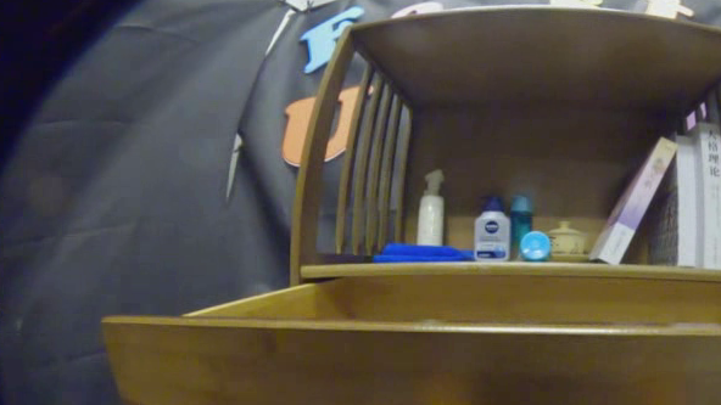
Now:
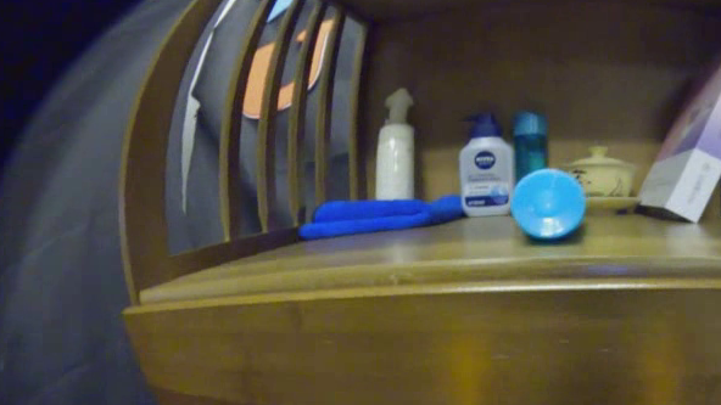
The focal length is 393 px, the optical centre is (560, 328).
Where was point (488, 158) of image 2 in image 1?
[494, 226]
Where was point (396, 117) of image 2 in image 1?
[432, 189]
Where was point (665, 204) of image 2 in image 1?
[601, 258]
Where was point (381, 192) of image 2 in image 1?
[421, 243]
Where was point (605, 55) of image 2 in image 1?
[574, 154]
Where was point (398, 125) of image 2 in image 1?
[434, 196]
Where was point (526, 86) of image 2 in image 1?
[520, 176]
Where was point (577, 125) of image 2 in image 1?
[553, 202]
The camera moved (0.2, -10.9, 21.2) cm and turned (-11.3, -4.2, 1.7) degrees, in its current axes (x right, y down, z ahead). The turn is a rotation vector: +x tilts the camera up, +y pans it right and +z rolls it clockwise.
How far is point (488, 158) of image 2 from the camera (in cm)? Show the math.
Match in image 1: (494, 226)
Lens distortion: too large to triangulate
Depth by eye ≈ 37.5 cm
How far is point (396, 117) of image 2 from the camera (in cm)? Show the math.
Match in image 1: (432, 189)
Lens distortion: too large to triangulate
Depth by eye ≈ 36.5 cm
